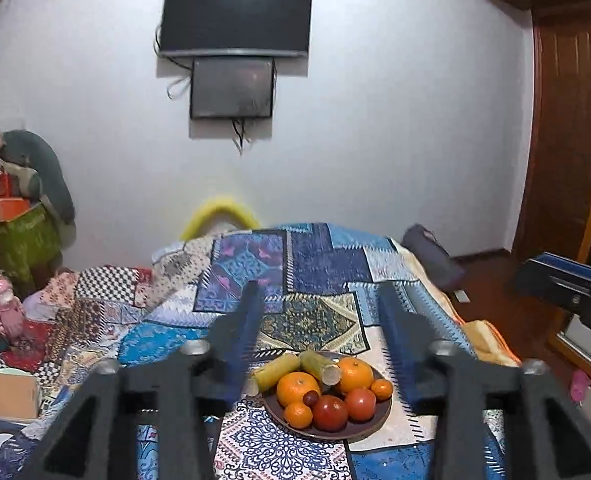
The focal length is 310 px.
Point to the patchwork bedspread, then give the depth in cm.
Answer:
[301,268], 76.7 cm

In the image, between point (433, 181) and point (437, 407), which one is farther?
point (433, 181)

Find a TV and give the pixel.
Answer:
(235, 13)

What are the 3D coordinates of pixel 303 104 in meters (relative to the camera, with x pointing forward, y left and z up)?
(1.453, -0.030, 0.675)

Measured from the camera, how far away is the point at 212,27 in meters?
1.16

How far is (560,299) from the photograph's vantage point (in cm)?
10.8

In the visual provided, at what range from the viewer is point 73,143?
127.3 centimetres

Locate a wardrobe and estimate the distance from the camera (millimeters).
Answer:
(568, 137), 1370 millimeters

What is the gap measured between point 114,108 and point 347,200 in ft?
4.46

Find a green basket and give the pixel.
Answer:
(13, 237)

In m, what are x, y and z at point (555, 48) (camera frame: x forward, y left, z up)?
(1.250, -1.791, 1.289)

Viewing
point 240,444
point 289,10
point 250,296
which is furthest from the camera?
point 289,10

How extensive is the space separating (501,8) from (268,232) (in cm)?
227.6

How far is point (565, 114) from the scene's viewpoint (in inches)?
53.23

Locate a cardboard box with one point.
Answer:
(3, 394)

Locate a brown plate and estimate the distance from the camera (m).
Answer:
(374, 420), 0.376 m

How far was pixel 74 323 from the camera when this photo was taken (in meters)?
0.78

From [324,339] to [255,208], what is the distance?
1.13 metres

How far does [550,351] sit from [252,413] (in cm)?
155.1

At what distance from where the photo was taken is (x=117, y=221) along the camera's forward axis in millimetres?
1483

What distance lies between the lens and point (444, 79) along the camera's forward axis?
1523 millimetres

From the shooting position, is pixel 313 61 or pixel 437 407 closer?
pixel 437 407

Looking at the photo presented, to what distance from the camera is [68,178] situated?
4.364 feet
